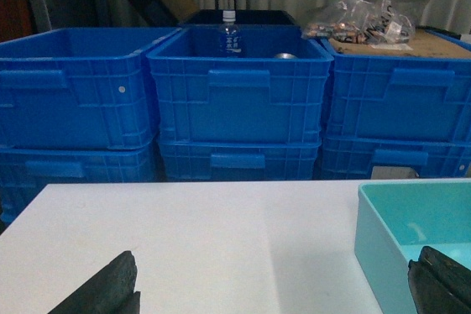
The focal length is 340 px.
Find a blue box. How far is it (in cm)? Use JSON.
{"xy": [258, 98], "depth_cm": 59.2}
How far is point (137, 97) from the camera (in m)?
0.569
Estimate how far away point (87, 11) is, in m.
1.098
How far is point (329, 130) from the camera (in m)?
0.670
